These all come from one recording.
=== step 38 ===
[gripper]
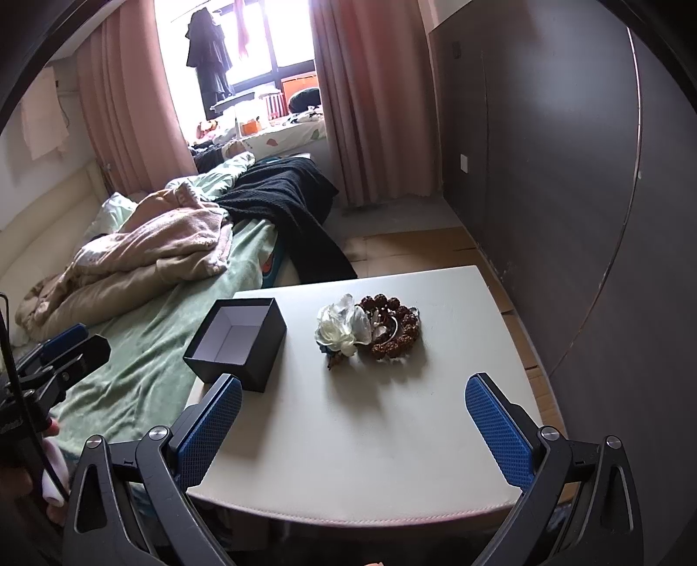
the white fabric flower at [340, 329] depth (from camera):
31.2 cm
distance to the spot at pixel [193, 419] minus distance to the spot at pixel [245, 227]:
-64.5 cm
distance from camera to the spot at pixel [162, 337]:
41.4 cm
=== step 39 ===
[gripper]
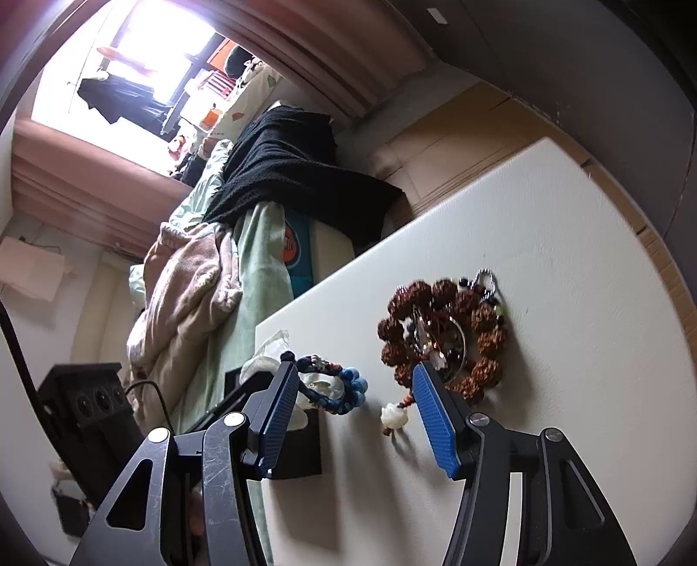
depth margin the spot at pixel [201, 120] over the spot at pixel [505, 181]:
116.2 cm
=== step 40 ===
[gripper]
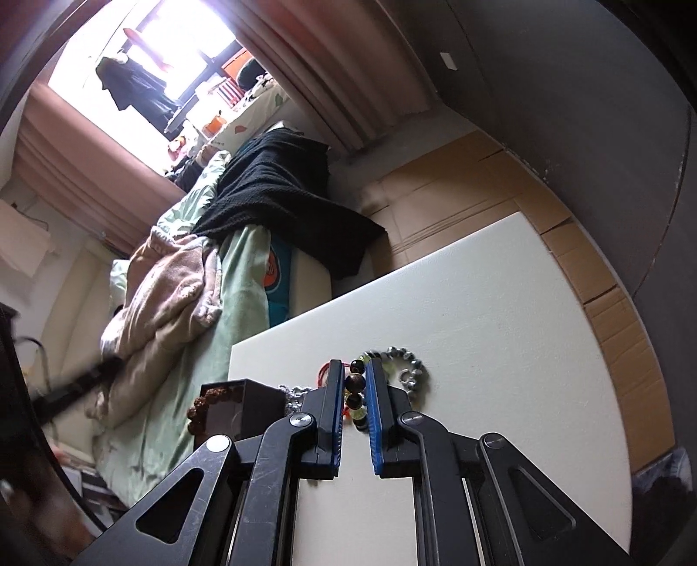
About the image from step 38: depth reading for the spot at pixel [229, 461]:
24.0 cm
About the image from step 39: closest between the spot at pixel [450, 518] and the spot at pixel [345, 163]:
the spot at pixel [450, 518]
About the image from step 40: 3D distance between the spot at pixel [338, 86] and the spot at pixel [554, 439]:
151.4 cm
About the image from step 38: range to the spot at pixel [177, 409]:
29.8 cm
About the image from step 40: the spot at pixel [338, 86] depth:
105.0 cm
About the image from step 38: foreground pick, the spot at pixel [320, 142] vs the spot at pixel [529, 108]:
the spot at pixel [529, 108]
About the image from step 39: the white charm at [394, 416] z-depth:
16.2 cm
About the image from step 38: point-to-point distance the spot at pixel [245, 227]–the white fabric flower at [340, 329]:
56.0 cm
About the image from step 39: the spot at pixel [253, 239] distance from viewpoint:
54.3 cm
